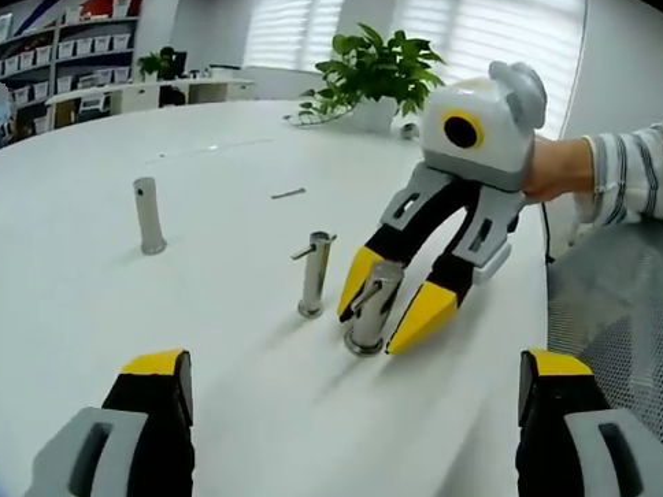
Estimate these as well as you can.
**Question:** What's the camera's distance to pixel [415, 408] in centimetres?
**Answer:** Approximately 15.1 centimeters.

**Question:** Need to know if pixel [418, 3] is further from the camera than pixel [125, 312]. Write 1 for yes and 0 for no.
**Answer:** 1

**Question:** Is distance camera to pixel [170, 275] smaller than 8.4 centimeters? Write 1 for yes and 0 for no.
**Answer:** 0

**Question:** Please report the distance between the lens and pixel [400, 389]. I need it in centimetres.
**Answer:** Approximately 16.3 centimeters.

